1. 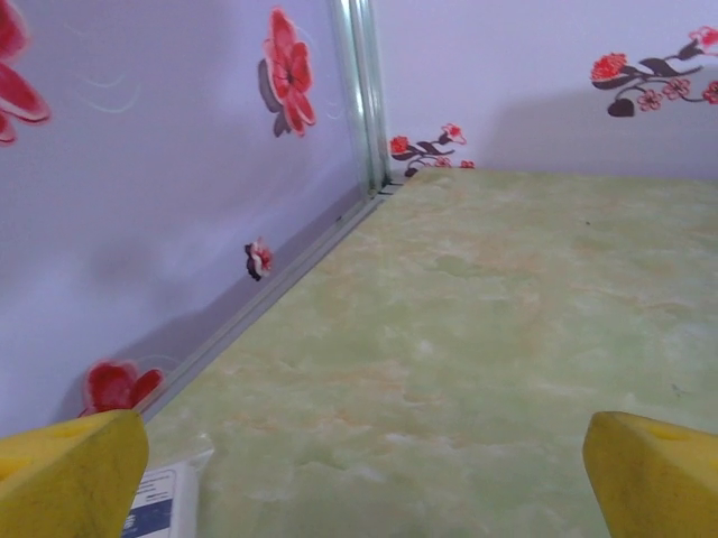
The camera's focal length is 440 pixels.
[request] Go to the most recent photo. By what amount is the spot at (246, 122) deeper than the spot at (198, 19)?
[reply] 0.059 meters.
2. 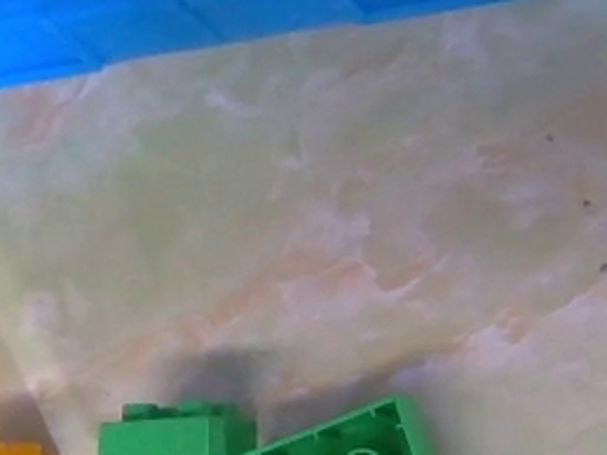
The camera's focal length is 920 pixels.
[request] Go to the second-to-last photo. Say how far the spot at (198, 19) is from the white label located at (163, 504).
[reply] 0.341 meters.
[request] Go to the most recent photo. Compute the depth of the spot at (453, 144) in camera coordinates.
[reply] 0.269 meters.
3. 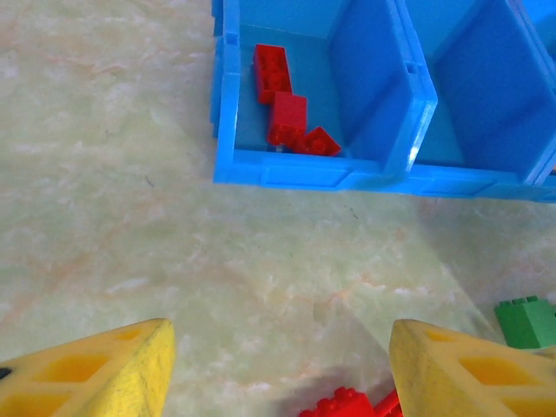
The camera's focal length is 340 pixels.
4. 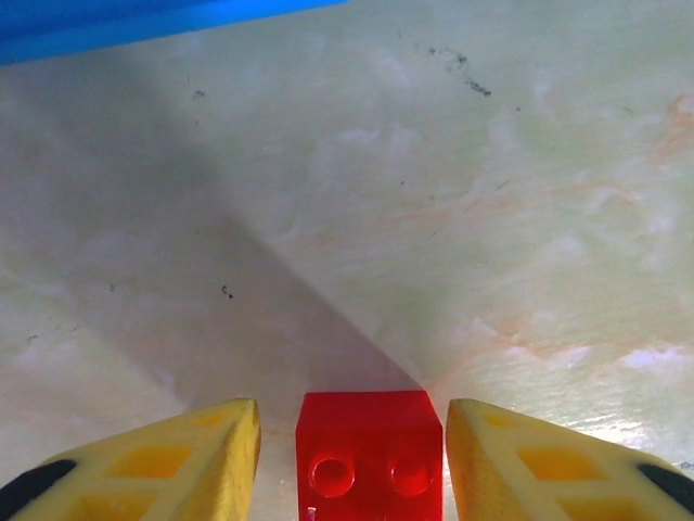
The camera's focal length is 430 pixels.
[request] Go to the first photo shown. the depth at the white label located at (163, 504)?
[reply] 0.195 meters.
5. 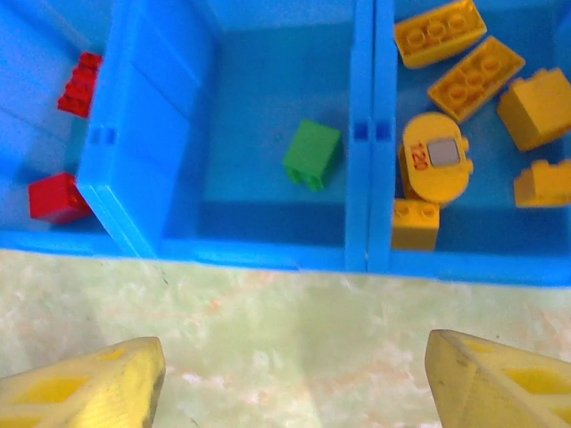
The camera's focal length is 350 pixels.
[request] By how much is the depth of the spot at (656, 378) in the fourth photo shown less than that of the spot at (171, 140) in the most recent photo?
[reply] 0.145 meters.
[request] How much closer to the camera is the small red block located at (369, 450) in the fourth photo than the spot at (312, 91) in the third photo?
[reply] 0.293 meters.
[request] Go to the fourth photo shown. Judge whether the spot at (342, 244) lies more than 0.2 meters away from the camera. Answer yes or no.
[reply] No.
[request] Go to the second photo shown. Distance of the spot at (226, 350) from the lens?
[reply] 0.279 meters.
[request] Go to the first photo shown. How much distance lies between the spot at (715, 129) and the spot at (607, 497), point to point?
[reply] 0.467 meters.
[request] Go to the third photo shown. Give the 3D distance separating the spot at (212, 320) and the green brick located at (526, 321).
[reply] 0.273 meters.
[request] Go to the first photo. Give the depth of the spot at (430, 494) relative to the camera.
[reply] 0.202 meters.
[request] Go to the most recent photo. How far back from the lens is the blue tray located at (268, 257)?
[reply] 0.224 meters.
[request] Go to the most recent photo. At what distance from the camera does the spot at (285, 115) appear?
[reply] 0.301 meters.
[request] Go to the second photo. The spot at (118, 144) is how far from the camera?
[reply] 0.311 meters.
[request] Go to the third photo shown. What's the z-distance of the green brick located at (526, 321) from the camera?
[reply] 0.299 meters.
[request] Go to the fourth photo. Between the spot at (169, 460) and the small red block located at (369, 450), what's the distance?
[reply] 0.039 meters.
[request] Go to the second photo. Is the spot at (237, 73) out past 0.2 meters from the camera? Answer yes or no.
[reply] Yes.
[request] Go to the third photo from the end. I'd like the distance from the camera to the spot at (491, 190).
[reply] 0.338 meters.
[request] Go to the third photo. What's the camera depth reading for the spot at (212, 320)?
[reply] 0.262 meters.
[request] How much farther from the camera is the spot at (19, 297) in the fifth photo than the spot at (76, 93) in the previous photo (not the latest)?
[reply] 0.219 meters.
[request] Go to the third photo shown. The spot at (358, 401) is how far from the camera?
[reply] 0.235 meters.
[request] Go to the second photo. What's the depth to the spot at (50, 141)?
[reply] 0.320 meters.
